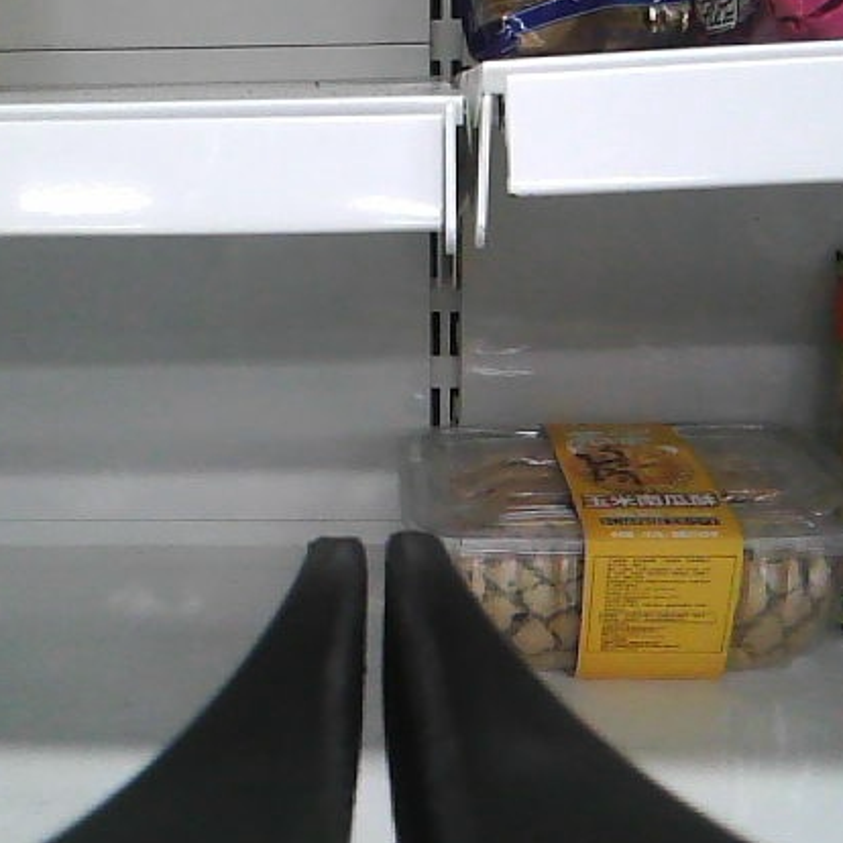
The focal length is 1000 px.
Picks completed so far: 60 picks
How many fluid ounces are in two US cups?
There are 16 US fluid ounces in two US cups.
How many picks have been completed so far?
So far, 60 picks have been completed.
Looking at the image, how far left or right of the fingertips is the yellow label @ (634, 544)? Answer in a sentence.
I need to move sideways to line up with the yellow label @ (634, 544), and the move is 12.9 centimetres to the right.
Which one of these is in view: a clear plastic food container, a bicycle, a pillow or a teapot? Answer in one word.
Container
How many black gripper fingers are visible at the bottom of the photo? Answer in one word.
Two
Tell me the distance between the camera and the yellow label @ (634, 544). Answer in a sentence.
The camera sees the yellow label @ (634, 544) at a depth of 46.8 centimetres.
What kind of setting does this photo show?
White store-style shelves
